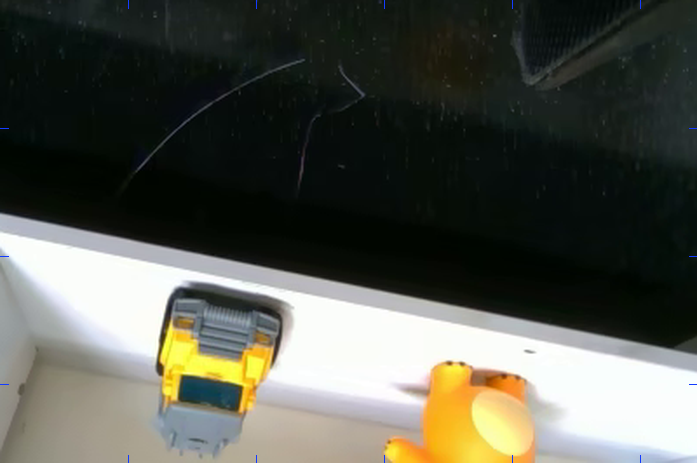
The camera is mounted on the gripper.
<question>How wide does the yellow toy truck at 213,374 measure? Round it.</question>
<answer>roughly 0.05 meters</answer>
